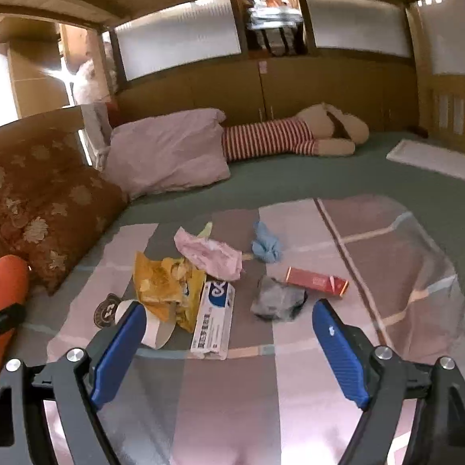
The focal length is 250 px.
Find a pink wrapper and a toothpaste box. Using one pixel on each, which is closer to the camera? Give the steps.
Pink wrapper: at (209, 254), depth: about 40.8 cm
Toothpaste box: at (213, 318), depth: about 34.2 cm
Depths: 34.2 < 40.8
Closer: toothpaste box
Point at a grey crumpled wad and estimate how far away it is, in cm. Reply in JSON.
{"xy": [277, 301], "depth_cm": 32.7}
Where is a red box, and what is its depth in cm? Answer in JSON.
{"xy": [314, 279], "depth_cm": 33.1}
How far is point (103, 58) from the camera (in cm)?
100.0
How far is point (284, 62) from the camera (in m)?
1.08
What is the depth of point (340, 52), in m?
1.02
